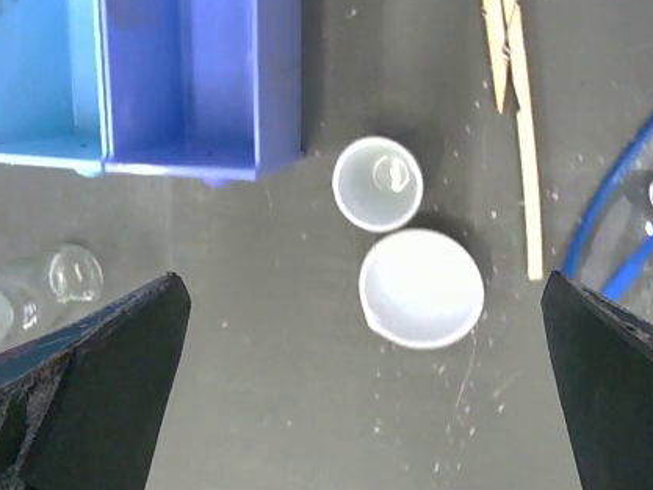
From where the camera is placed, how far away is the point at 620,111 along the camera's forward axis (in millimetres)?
290

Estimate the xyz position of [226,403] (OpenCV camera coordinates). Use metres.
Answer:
(-0.062, 0.099, 0.399)

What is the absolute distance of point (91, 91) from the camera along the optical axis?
0.369 meters

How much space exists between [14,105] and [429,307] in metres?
0.245

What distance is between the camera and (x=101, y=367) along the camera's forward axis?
0.349 ft

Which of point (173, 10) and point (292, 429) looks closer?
point (173, 10)

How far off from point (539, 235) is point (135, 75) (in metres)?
0.217

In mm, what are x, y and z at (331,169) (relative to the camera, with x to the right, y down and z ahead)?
(3, -42, 341)

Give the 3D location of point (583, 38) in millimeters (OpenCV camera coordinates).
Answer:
(126, -102, 287)

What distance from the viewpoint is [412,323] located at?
332 millimetres

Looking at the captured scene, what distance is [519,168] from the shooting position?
12.26 inches

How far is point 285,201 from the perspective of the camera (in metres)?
0.354

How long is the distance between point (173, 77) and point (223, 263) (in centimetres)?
11.1

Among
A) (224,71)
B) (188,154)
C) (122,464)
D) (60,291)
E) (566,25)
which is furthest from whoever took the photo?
(60,291)

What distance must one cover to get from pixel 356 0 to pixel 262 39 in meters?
0.073

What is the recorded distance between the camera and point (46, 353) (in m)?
0.100

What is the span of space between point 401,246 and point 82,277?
0.656 feet

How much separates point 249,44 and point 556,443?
0.922 ft

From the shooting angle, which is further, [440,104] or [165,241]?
[165,241]

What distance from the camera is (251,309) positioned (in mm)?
377

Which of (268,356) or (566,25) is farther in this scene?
(268,356)

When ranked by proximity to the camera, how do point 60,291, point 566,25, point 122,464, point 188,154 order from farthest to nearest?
point 60,291 > point 188,154 > point 566,25 > point 122,464

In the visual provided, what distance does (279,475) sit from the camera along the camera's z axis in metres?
0.401
